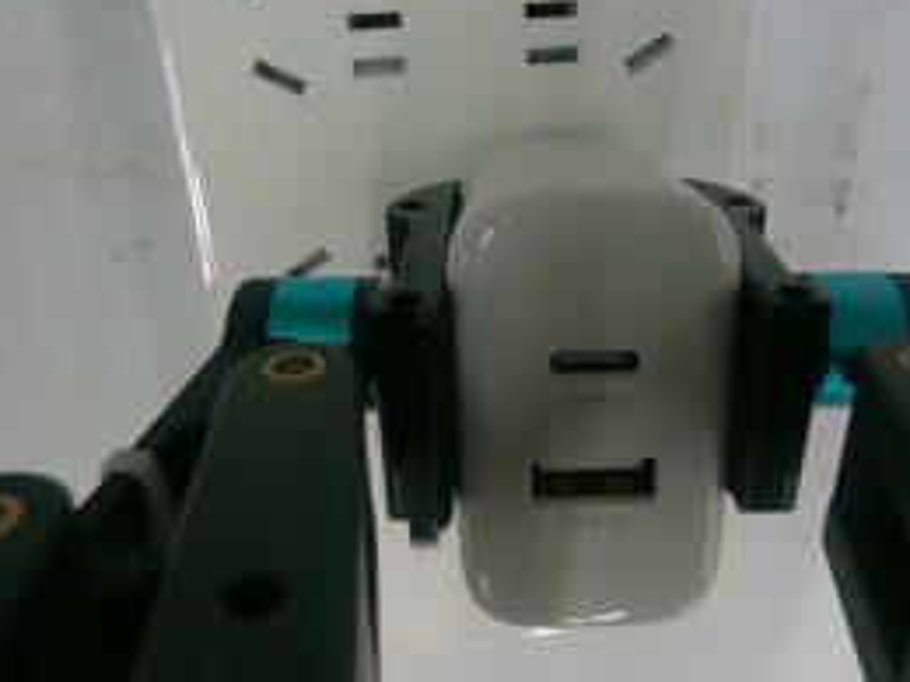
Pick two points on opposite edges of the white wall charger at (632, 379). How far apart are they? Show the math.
True size ~ 3.0 cm
Endpoints: (460, 379), (729, 379)
Size in the image = 729 - 460 = 269 px
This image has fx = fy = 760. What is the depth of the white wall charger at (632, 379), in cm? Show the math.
Depth = focal length * true size / size in the image = 760 * 3.0 / 269 = 8.5 cm
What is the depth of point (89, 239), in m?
0.143
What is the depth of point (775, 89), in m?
0.145
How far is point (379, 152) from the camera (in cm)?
11.4
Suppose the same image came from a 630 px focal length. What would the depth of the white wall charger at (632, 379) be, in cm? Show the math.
Depth = focal length * true size / size in the image = 630 * 3.0 / 269 = 7.0 cm
